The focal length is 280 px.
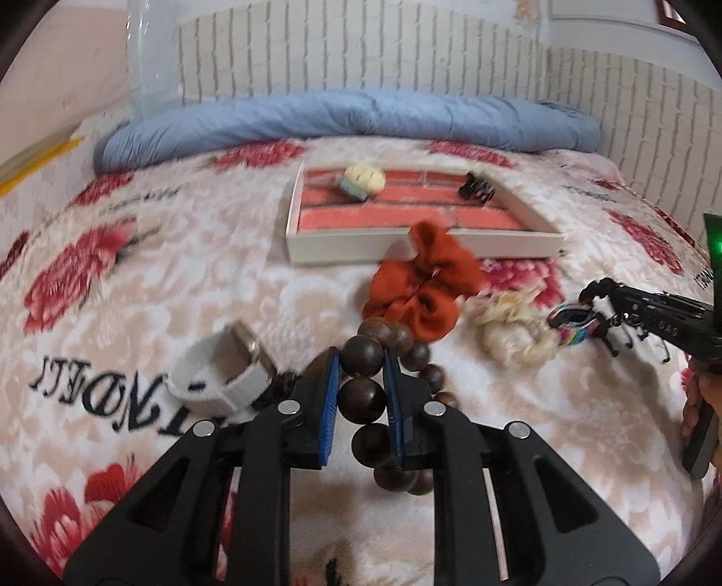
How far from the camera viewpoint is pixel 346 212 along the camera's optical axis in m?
0.345

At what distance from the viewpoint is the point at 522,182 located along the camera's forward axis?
0.501 m

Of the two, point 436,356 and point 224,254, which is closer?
point 436,356

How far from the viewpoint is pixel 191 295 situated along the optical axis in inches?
8.82

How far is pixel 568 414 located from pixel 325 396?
7.05 inches

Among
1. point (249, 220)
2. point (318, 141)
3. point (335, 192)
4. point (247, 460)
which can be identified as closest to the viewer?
point (247, 460)

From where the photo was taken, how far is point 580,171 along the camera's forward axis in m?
0.719

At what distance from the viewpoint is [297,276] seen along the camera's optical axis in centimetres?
25.1

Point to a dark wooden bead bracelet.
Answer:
(361,396)

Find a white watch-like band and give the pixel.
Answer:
(220, 369)

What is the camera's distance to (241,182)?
44.4 centimetres

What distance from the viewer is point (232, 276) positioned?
0.246 metres

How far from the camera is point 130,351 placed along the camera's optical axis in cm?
16.9

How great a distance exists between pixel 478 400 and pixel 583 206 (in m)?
0.596

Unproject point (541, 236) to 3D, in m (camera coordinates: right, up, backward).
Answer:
(0.210, 0.059, -0.272)

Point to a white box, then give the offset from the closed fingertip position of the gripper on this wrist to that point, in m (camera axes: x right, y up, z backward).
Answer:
(346, 246), offset (-0.013, 0.072, -0.122)

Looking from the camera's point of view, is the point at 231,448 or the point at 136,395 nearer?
the point at 231,448

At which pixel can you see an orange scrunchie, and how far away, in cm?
[424,289], 19.6 cm

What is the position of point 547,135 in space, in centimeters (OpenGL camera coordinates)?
(68.4, 55.7, -73.9)

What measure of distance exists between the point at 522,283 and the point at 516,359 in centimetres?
12.2

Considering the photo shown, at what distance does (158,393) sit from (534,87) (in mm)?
1794
